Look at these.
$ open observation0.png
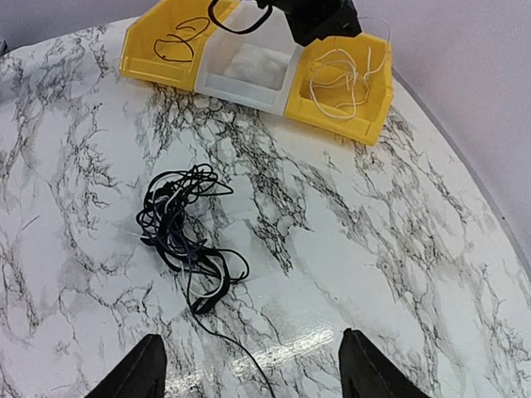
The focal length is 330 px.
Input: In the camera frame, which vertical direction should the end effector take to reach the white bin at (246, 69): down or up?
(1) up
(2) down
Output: (1) up
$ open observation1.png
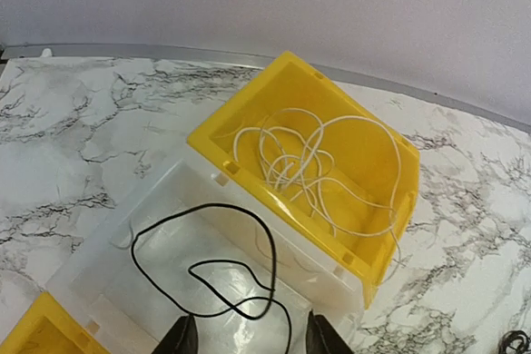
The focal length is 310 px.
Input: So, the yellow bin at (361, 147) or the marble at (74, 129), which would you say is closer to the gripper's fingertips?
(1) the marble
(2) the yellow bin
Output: (2) the yellow bin
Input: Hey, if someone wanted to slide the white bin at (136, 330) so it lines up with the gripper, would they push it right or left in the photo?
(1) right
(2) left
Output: (1) right
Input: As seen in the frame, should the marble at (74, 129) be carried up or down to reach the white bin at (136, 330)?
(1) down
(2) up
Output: (1) down
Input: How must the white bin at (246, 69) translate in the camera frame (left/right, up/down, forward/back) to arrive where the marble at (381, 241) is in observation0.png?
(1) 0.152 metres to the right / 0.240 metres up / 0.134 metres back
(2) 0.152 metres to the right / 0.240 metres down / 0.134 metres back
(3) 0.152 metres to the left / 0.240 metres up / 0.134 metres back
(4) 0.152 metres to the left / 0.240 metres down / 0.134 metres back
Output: (2) 0.152 metres to the right / 0.240 metres down / 0.134 metres back
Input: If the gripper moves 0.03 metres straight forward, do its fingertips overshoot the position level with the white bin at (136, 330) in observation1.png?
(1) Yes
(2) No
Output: (2) No
